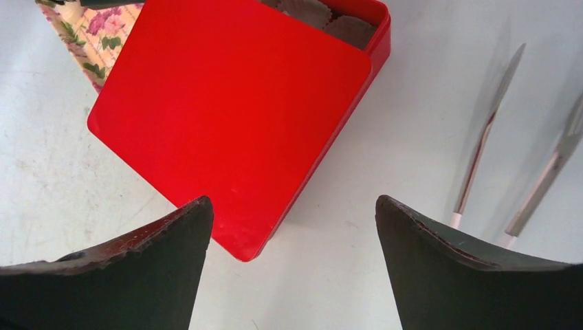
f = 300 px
Query: Side of the flower-printed tray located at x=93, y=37 with respect to the end effector: left or right?
Result: left
Query: how far ahead of the gripper tips is the red box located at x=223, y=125 along its axis
Result: 4.4 inches
Query: Determine the axial distance between the fingertips and the flower-printed tray.
Result: 13.0 inches
Query: Is my end effector aligned on the red box inside 2 inches? (Y/N)
Result: N
